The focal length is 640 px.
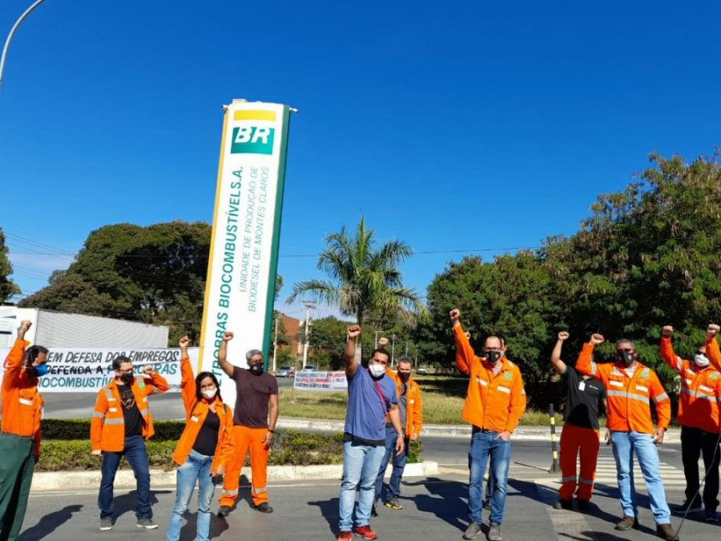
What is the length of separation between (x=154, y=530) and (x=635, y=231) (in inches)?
801

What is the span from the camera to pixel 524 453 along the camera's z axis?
46.2ft

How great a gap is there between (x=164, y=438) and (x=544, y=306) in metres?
26.6

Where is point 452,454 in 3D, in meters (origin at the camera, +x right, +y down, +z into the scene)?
(1.95, 3.90, 13.54)

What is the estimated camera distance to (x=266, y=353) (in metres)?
10.4

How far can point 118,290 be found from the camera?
5729cm

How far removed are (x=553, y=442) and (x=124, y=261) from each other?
5395cm

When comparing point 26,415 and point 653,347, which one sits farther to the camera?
point 653,347

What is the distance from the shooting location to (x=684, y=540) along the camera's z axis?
6180 millimetres

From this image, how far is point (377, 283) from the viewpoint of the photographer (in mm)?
18478

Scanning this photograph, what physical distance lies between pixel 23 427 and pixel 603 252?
71.9 ft

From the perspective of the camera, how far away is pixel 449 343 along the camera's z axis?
42355 millimetres

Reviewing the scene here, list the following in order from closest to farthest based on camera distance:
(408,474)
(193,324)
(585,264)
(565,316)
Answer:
1. (408,474)
2. (585,264)
3. (565,316)
4. (193,324)

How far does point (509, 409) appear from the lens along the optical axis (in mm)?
6402

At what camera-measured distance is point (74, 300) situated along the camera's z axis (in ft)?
178

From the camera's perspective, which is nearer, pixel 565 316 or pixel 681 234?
pixel 681 234

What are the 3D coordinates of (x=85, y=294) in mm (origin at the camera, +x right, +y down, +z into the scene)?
(-23251, 2036, 54916)

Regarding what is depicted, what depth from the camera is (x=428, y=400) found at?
100 feet

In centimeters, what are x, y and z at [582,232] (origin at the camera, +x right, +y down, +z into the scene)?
(872, -148, 2489)

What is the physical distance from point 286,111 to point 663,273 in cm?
1465

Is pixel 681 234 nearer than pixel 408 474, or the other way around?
pixel 408 474

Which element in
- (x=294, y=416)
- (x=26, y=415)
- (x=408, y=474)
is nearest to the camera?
(x=26, y=415)

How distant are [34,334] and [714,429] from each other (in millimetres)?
26343
